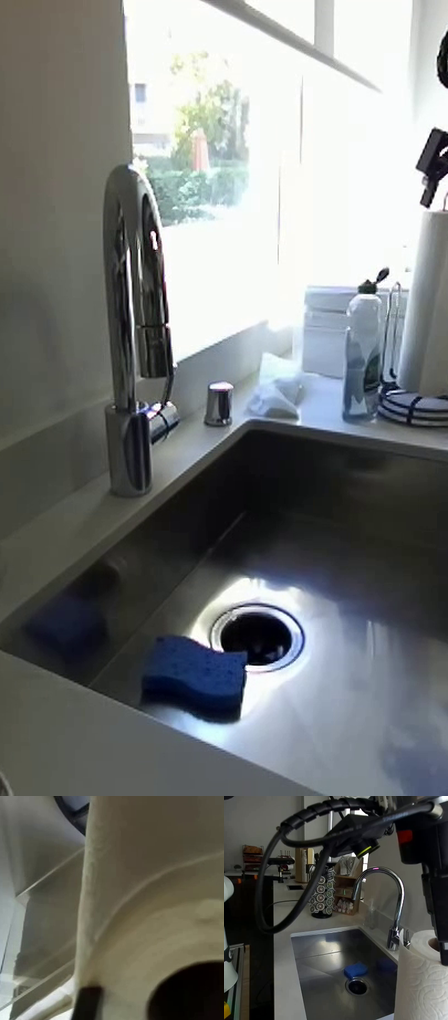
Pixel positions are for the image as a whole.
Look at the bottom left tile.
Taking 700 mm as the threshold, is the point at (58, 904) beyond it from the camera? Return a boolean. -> false
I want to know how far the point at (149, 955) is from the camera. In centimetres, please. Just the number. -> 14.4
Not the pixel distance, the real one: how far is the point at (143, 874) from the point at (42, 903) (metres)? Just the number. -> 0.317
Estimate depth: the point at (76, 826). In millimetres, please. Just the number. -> 442
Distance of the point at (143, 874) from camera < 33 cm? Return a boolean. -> true
